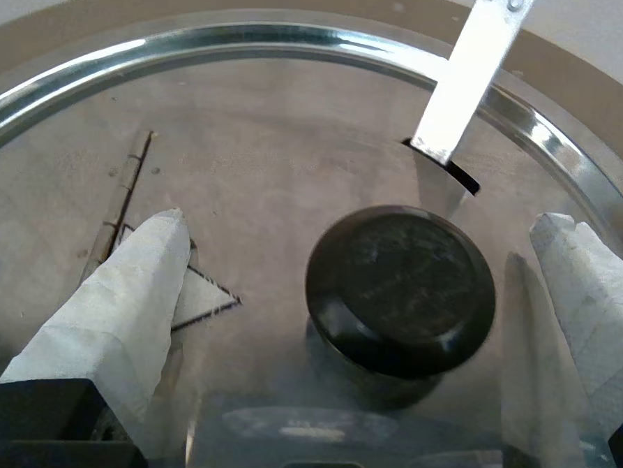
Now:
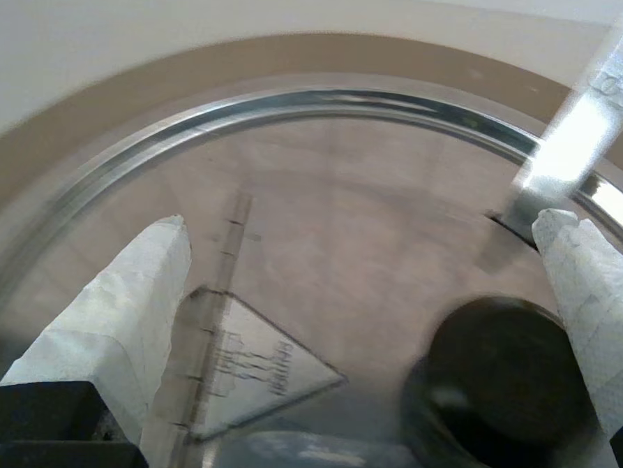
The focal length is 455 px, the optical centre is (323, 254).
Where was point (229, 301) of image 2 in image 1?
[122, 232]
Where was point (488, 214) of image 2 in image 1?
[400, 140]
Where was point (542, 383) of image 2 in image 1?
[423, 283]
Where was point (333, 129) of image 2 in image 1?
[245, 65]
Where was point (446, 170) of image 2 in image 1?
[359, 99]
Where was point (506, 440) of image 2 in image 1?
[382, 339]
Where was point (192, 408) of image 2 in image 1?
hidden
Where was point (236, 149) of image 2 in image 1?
[140, 87]
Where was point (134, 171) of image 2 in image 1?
[30, 112]
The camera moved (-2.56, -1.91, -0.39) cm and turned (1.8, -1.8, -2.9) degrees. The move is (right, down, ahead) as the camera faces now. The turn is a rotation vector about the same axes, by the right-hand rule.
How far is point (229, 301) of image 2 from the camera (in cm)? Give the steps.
Match in image 1: (122, 232)
Lens distortion: small
Corrected for the turn = (122, 232) rotated by (-1.8, 1.8, 2.9) degrees = (140, 237)
Disparity in x = 140 − 229 = -89 px
Pixels from centre = 140 − 323 = -183 px
Depth = (focal length × move right − pixels from centre × move ahead) ÷ disparity = (455 × (-2.56) − (-183) × (-0.39)) ÷ (-89) = (-1164.8 − 71.37) ÷ (-89) = -1236.17 ÷ (-89) = 13.9 cm
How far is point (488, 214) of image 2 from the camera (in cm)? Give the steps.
Match in image 1: (400, 140)
Lens distortion: small
Corrected for the turn = (400, 140) rotated by (-1.8, 1.8, 2.9) degrees = (419, 159)
Disparity in x = 419 − 488 = -69 px
Pixels from centre = 419 − 323 = 96 px
Depth = (focal length × move right − pixels from centre × move ahead) ÷ disparity = (455 × (-2.56) − 96 × (-0.39)) ÷ (-69) = (-1164.8 − (-37.44)) ÷ (-69) = -1127.36 ÷ (-69) = 16.3 cm
